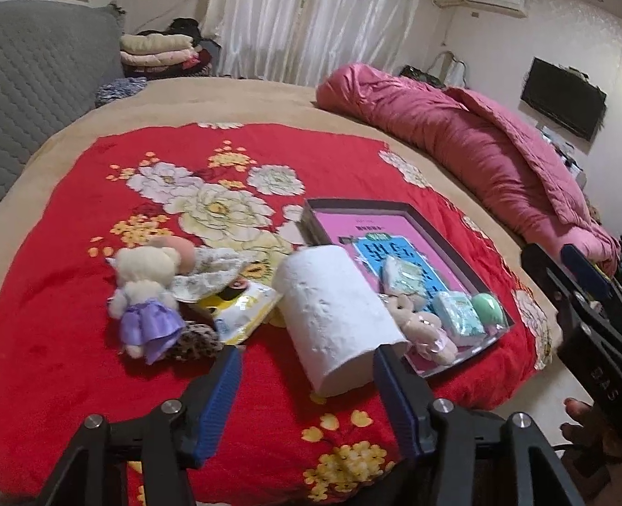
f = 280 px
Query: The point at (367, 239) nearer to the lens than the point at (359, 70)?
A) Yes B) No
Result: A
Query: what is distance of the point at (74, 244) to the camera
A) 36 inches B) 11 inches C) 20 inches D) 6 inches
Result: B
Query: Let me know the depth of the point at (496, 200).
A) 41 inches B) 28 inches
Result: B
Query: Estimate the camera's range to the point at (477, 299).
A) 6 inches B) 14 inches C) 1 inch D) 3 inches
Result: B
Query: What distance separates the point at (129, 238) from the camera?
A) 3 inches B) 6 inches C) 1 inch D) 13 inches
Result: D
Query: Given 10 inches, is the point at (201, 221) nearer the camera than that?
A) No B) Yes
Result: A
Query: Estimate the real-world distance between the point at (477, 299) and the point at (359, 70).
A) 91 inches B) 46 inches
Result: B
